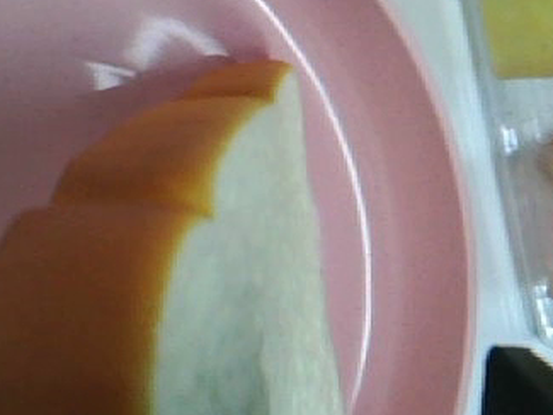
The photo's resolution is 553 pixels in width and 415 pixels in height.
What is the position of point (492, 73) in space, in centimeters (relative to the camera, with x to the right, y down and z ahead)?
(6.6, -4.1, 25.7)

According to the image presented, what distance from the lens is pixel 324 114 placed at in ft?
0.685

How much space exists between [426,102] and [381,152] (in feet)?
0.062

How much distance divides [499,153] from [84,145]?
0.142 meters

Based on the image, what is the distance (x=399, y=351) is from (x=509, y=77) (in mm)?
90

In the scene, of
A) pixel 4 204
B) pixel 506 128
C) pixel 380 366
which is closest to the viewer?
pixel 4 204

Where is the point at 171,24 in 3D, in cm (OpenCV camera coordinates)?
(-2.4, -4.1, 18.8)

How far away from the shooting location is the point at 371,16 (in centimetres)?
19.1

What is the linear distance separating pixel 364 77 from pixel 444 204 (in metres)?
0.039

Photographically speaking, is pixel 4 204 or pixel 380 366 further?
pixel 380 366

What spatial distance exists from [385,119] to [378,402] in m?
0.076

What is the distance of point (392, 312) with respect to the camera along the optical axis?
0.225m

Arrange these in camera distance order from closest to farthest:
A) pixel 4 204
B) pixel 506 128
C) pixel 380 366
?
pixel 4 204 < pixel 380 366 < pixel 506 128

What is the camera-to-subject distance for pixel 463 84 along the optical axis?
0.258 m

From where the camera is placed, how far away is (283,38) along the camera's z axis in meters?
0.198

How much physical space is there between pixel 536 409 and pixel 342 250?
0.122 metres

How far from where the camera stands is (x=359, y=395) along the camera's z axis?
227 mm

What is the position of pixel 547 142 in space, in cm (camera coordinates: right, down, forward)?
(8.1, -2.0, 25.3)

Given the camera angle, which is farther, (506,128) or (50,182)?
(506,128)

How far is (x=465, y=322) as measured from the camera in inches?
8.55

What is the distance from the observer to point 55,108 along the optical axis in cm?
17.6

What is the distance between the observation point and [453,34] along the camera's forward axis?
25.4cm
